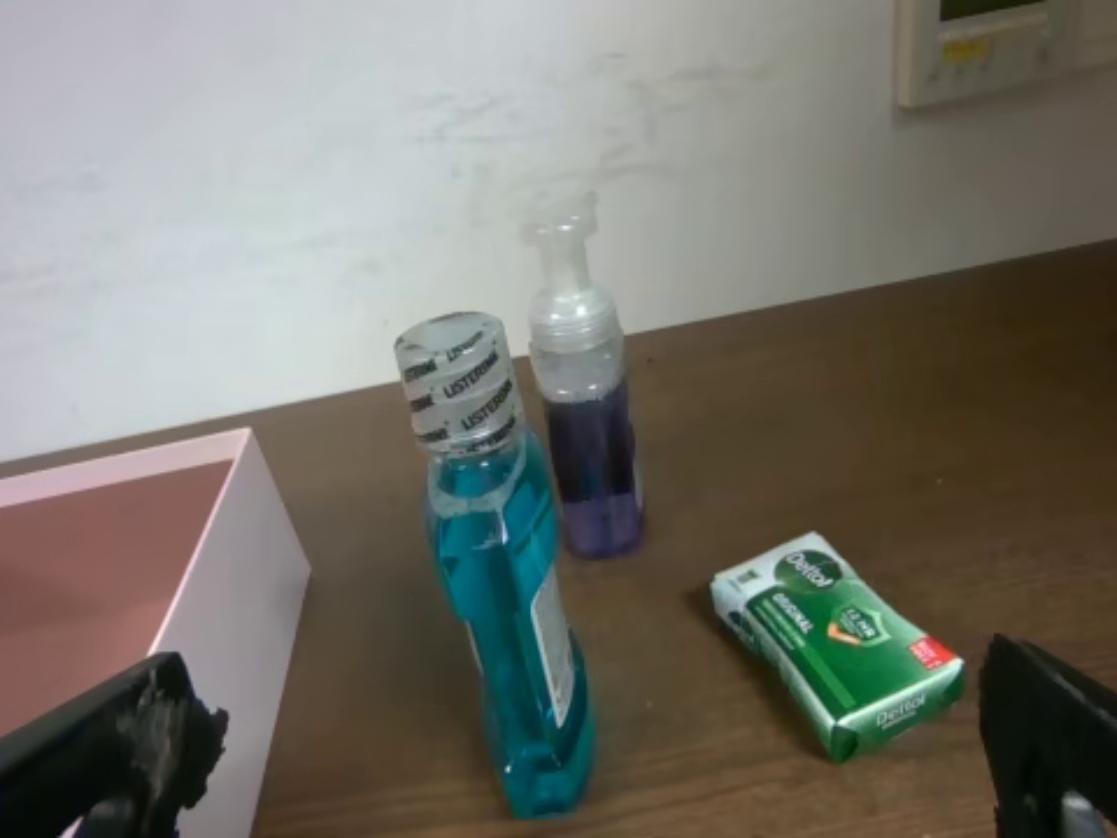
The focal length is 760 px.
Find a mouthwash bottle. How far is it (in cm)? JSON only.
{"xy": [494, 522], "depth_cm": 21.2}
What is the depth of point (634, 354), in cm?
59.5
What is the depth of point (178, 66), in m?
0.512
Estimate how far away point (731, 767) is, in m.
0.274
